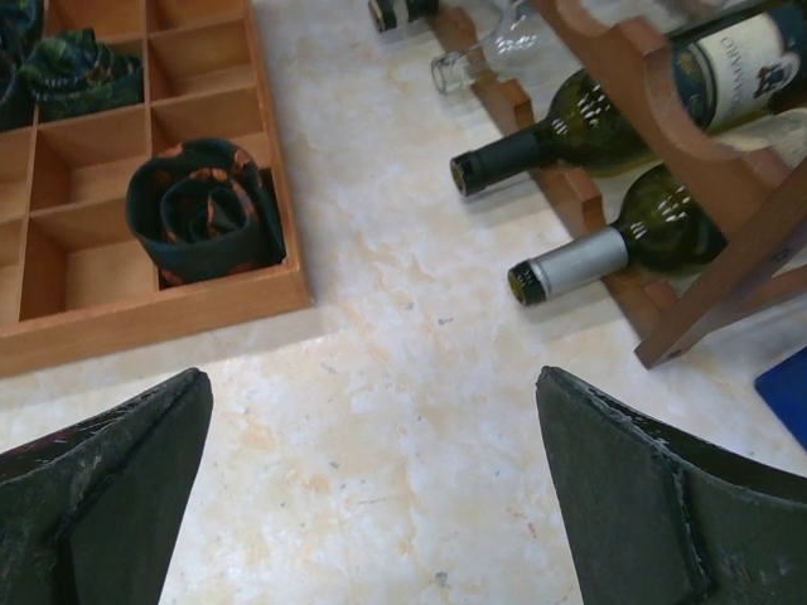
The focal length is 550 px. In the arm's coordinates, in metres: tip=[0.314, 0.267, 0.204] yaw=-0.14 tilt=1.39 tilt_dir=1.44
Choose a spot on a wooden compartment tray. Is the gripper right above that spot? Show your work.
Wooden compartment tray: at (22, 289)
Spot straight below the gripper: (386, 504)
Error right in the picture ≈ -0.226 m
Error up in the picture ≈ 0.119 m
Picture right, in the arm's axes = (cos(yaw), sin(yaw)) = (cos(-0.14), sin(-0.14)) = (0.990, -0.140)
Picture up, in the arm's axes = (-sin(yaw), cos(yaw)) = (0.140, 0.990)
Move = error right · picture right + error up · picture up = -0.226 · (0.990, -0.140) + 0.119 · (0.140, 0.990) = (-0.207, 0.149) m
New position = tip + move = (0.314, 0.267) + (-0.207, 0.149) = (0.107, 0.416) m
Length of the move = √((-0.207)² + 0.149²) = 0.255 m
Lined up (within 0.02 m)? 0.255 ≥ 0.02, so no
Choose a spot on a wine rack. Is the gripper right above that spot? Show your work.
Wine rack: at (772, 204)
Spot straight below the gripper: (386, 504)
Error right in the picture ≈ 0.155 m
Error up in the picture ≈ 0.084 m
Picture right, in the arm's axes = (cos(yaw), sin(yaw)) = (cos(-0.14), sin(-0.14)) = (0.990, -0.140)
Picture up, in the arm's axes = (-sin(yaw), cos(yaw)) = (0.140, 0.990)
Move = error right · picture right + error up · picture up = 0.155 · (0.990, -0.140) + 0.084 · (0.140, 0.990) = (0.165, 0.061) m
New position = tip + move = (0.314, 0.267) + (0.165, 0.061) = (0.479, 0.328) m
Length of the move = √(0.165² + 0.061²) = 0.176 m
Lined up (within 0.02 m)? 0.176 ≥ 0.02, so no
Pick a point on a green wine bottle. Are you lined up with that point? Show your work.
Green wine bottle: at (768, 44)
Spot straight below the gripper: (386, 504)
Error right in the picture ≈ 0.251 m
Error up in the picture ≈ 0.268 m
Picture right, in the arm's axes = (cos(yaw), sin(yaw)) = (cos(-0.14), sin(-0.14)) = (0.990, -0.140)
Picture up, in the arm's axes = (-sin(yaw), cos(yaw)) = (0.140, 0.990)
Move = error right · picture right + error up · picture up = 0.251 · (0.990, -0.140) + 0.268 · (0.140, 0.990) = (0.286, 0.230) m
New position = tip + move = (0.314, 0.267) + (0.286, 0.230) = (0.600, 0.497) m
Length of the move = √(0.286² + 0.230²) = 0.367 m
Lined up (within 0.02 m)? 0.367 ≥ 0.02, so no
